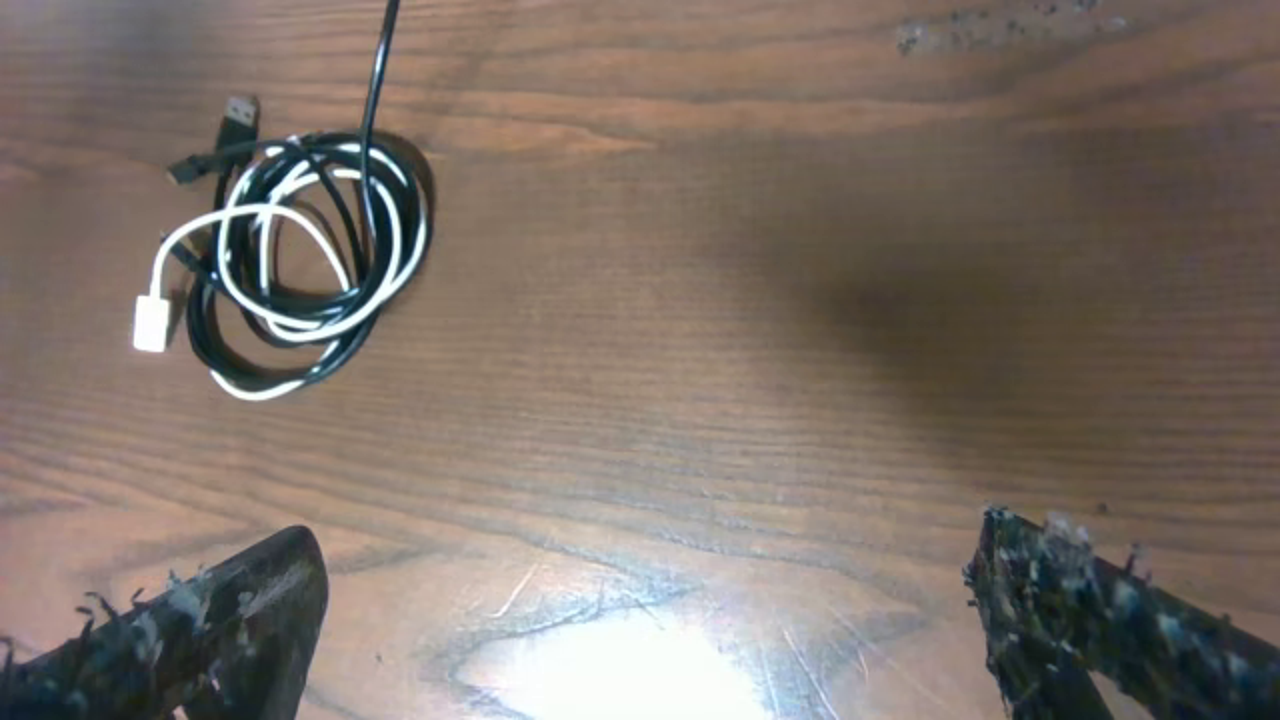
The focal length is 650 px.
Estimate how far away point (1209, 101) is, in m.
0.229
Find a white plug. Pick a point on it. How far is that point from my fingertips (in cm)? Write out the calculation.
Where the fingertips would meet: at (632, 595), depth ~ 9.5 cm
White plug: at (153, 307), depth ~ 32.4 cm
Ahead = object depth - fingertip depth = 32.4 - 9.5 = 22.9 cm
Right of the fingertips ~ -24.2 cm
Down from the fingertips ~ -6.0 cm
Distance = sqrt(ahead**2 + right**2 + down**2) = sqrt(22.9**2 + (-24.2)**2 + (-6.0)**2) = 33.9 cm
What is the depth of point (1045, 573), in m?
0.079
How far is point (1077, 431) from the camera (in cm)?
22.0
